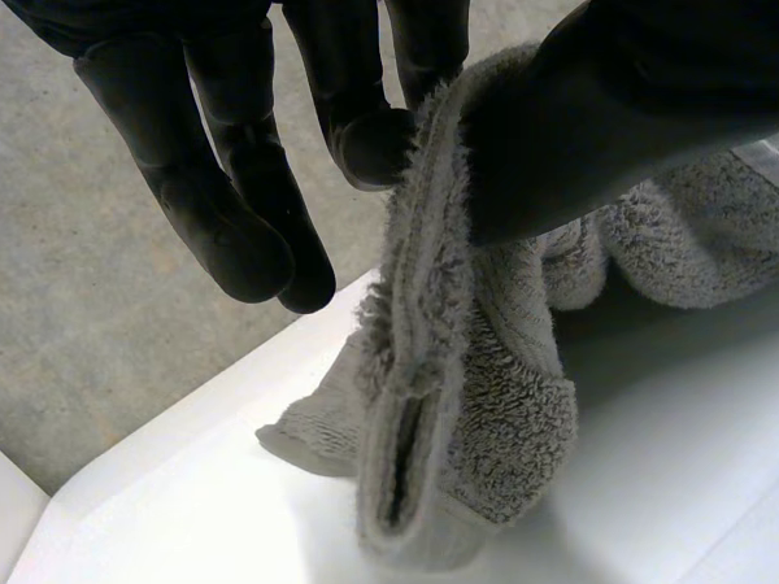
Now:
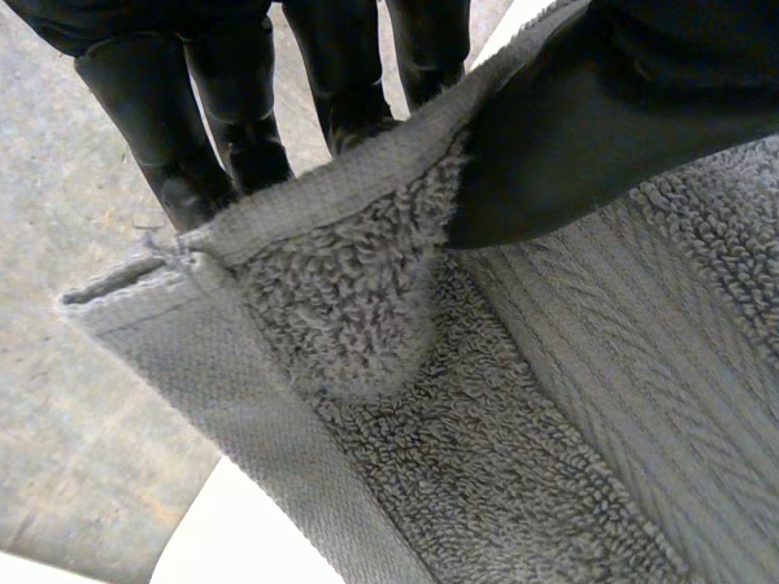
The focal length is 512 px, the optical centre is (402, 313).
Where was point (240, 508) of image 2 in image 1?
[172, 449]
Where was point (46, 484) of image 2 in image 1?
[12, 358]
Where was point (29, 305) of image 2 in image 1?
[73, 198]
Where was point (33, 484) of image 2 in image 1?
[2, 353]
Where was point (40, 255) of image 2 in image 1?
[103, 160]
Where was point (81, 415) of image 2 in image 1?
[71, 311]
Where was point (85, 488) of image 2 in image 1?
[44, 377]
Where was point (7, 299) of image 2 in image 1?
[57, 184]
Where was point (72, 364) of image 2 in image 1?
[85, 263]
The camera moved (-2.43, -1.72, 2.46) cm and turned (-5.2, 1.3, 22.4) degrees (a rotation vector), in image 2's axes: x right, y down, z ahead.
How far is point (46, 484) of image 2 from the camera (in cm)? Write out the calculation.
Same point in image 1: (12, 358)
Lens distortion: small
Corrected for the turn = (12, 358) rotated by (5.2, -1.3, -22.4) degrees = (38, 460)
Shift in y = 460 - 484 = -24 px
Pixels from centre = 460 - 313 = 147 px
Depth = (focal length * move down - pixels from centre * move ahead) / shift = (512 * (-1.72) - 147 * 2.46) / (-24) = (-880.64 - 361.62) / (-24) = -1242.26 / (-24) = 51.8 cm
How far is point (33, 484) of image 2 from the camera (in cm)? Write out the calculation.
Same point in image 1: (2, 353)
Lens distortion: small
Corrected for the turn = (2, 353) rotated by (5.2, -1.3, -22.4) degrees = (27, 460)
Shift in y = 460 - 484 = -24 px
Pixels from centre = 460 - 313 = 147 px
Depth = (focal length * move down - pixels from centre * move ahead) / shift = (512 * (-1.72) - 147 * 2.46) / (-24) = (-880.64 - 361.62) / (-24) = -1242.26 / (-24) = 51.8 cm
